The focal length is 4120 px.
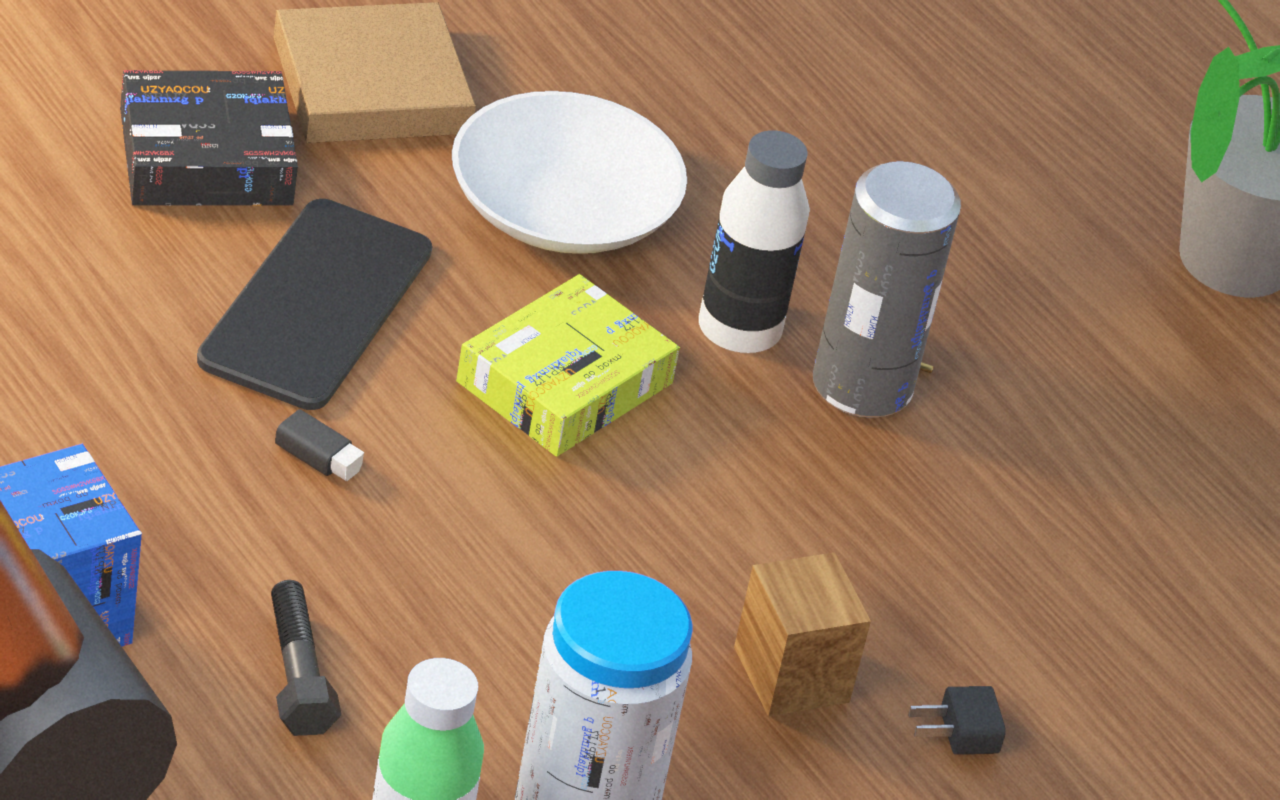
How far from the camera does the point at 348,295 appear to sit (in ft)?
6.948

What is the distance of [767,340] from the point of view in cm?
214.1

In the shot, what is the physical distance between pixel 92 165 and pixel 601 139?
275 mm

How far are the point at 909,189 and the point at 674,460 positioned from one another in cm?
18.0

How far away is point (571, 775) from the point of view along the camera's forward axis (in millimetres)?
1827

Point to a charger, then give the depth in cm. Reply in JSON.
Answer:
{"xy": [965, 720], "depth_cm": 194.4}

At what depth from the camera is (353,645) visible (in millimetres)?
1949

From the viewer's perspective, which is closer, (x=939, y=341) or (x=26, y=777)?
(x=26, y=777)

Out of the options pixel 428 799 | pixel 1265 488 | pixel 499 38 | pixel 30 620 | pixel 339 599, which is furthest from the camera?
pixel 499 38

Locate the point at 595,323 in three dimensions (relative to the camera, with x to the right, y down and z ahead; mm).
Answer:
(-23, -39, 2101)

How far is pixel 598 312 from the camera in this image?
210.8cm

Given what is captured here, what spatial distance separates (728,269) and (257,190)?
0.256 metres

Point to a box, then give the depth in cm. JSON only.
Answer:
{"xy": [567, 364], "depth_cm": 207.5}

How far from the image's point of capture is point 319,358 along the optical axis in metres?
2.080

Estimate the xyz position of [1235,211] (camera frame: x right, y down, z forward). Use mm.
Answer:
(316, -100, 2185)

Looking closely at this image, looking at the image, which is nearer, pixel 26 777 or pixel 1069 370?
pixel 26 777

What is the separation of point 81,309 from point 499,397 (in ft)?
0.717

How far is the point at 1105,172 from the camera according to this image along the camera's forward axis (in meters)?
2.296

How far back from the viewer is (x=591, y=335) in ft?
6.870
